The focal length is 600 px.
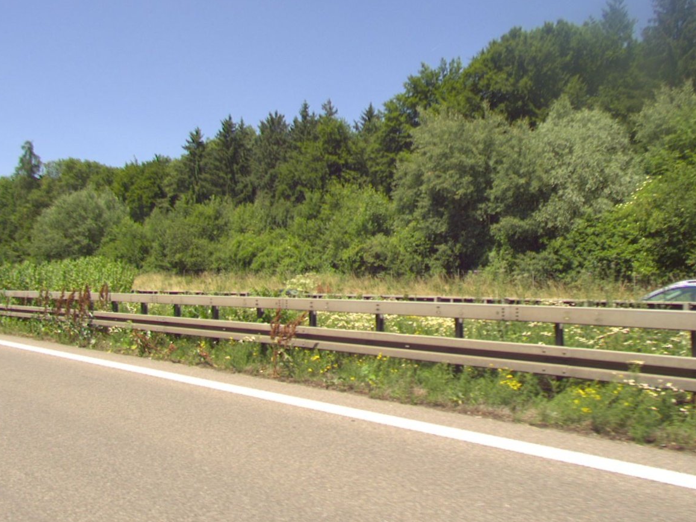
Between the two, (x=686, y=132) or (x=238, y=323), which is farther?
(x=686, y=132)

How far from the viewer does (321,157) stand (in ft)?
245

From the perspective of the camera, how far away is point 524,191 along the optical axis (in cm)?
3617

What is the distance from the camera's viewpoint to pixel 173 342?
41.3 feet

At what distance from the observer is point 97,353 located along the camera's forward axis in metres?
12.0

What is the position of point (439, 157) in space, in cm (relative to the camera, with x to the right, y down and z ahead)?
(587, -648, 3877)

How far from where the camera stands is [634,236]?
32.4 metres

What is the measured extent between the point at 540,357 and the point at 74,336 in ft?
36.3

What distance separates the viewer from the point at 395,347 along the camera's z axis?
7.71 meters

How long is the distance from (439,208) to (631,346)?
34.9 meters

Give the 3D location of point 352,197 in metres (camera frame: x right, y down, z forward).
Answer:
(0.41, -5.52, 53.86)

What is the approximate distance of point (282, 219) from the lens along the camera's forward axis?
61.6 m

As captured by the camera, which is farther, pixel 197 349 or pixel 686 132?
pixel 686 132

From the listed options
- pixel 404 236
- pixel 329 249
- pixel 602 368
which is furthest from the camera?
pixel 329 249

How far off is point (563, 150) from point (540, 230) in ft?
18.4

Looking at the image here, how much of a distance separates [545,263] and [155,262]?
154 ft

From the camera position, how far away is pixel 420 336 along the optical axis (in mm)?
8257

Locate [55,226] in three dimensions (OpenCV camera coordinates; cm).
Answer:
(-3891, -441, 8011)

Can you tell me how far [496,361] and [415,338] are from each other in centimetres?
250

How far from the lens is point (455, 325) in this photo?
8.83 metres

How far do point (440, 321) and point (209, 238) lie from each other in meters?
55.8

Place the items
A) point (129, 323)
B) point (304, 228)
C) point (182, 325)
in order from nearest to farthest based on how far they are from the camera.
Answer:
point (182, 325)
point (129, 323)
point (304, 228)

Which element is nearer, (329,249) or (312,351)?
(312,351)
